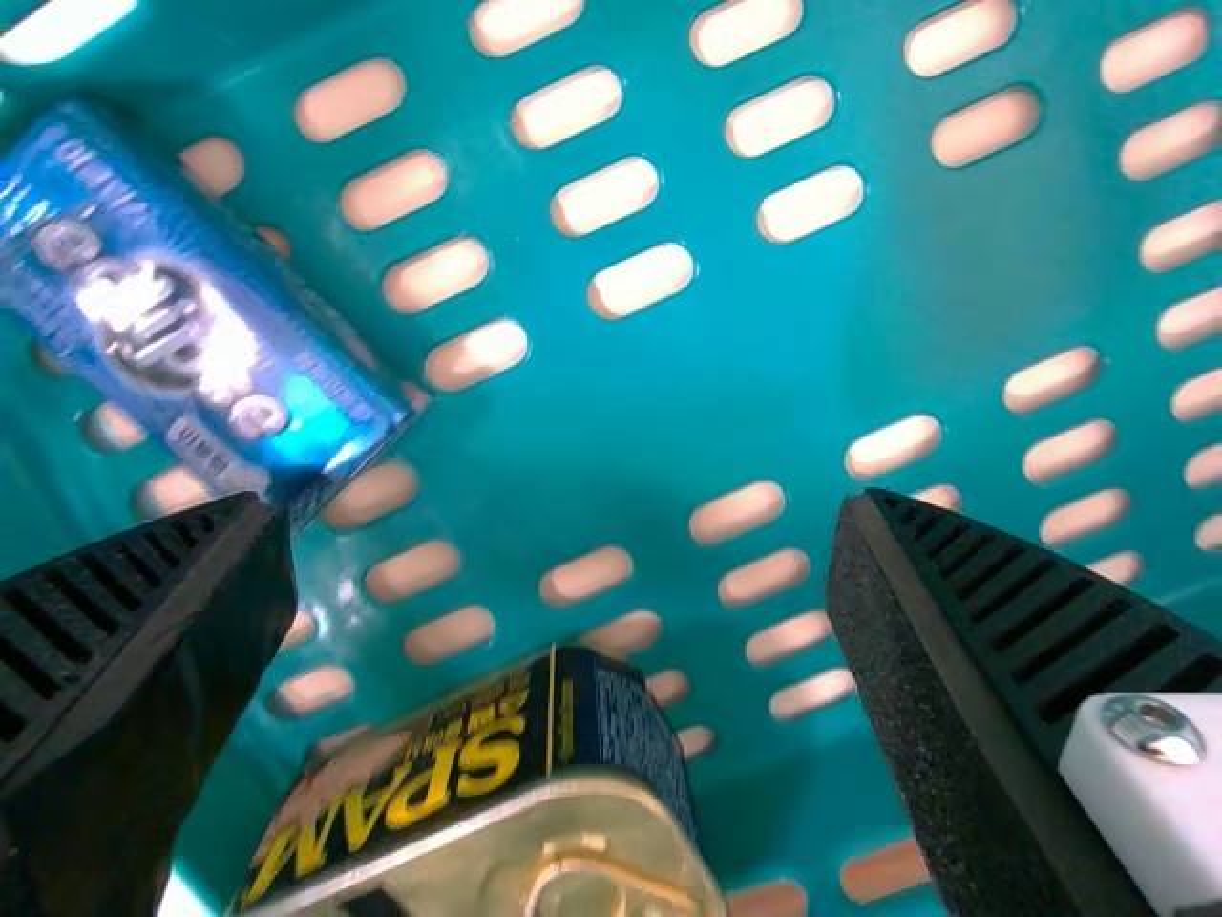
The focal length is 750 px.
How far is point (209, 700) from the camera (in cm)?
9.0
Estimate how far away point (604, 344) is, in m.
0.153
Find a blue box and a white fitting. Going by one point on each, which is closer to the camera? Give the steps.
Blue box: pixel (189, 316), depth ~ 13.0 cm
White fitting: pixel (1159, 765), depth ~ 5.8 cm
Comparison: 5.8 < 13.0
Closer to the camera: white fitting
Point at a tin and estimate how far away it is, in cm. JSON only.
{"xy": [602, 839], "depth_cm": 13.0}
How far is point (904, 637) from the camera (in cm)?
8.8
